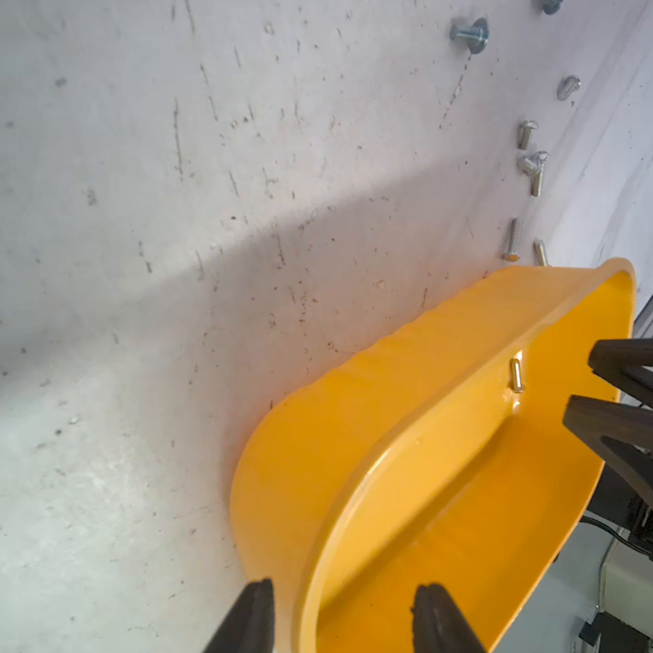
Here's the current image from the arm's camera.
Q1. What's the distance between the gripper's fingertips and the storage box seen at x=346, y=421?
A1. ~5.5 centimeters

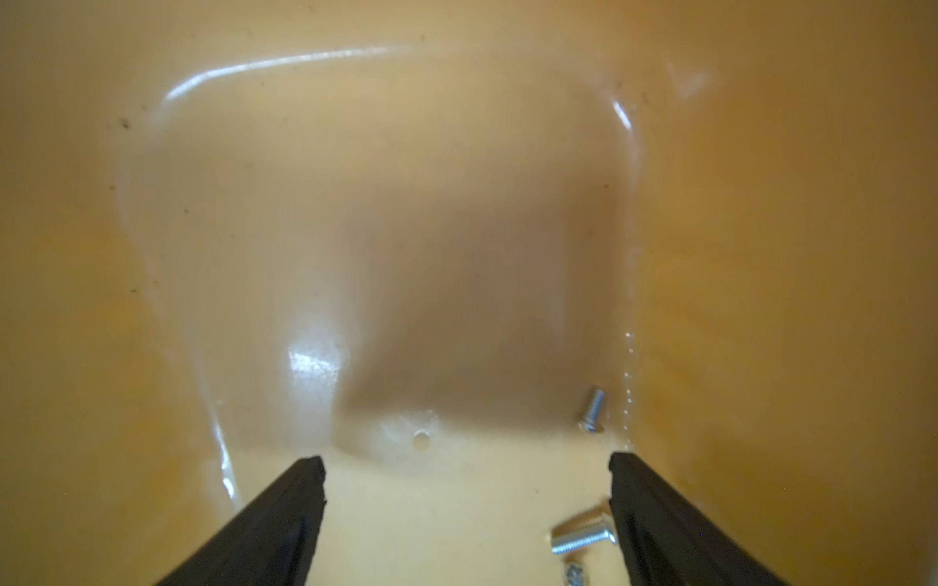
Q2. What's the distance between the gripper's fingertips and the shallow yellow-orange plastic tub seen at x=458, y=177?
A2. ~8.1 centimeters

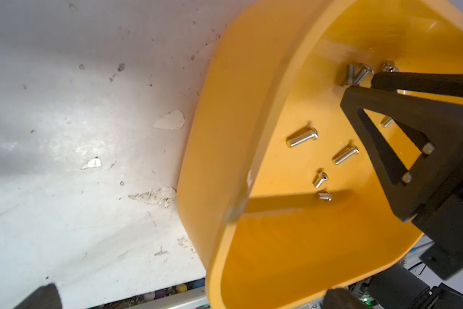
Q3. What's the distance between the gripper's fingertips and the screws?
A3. ~14.7 centimeters

